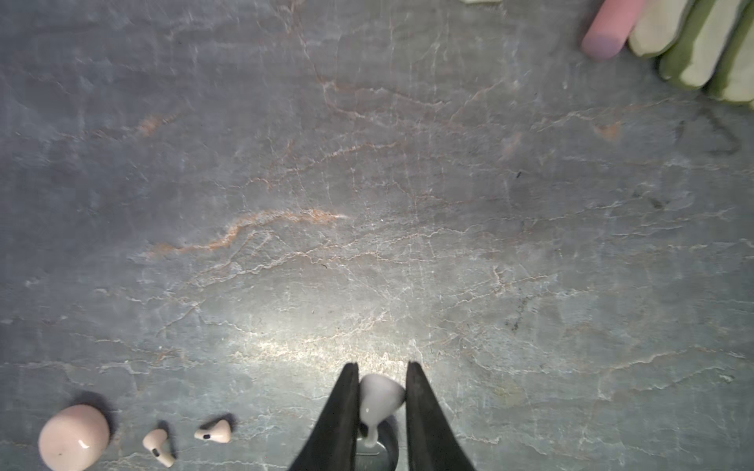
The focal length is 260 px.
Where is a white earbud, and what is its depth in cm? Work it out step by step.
Location: (218, 434)
Edges: (196, 431), (231, 431)
Span in pixels = 231 − 196 = 35 px
Real span ≈ 3.1 cm
Depth = focal length × real span / span in pixels = 260 × 3.1 / 35 = 23.0 cm
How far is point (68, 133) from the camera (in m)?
0.231
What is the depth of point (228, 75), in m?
0.223
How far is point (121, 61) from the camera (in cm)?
22.8
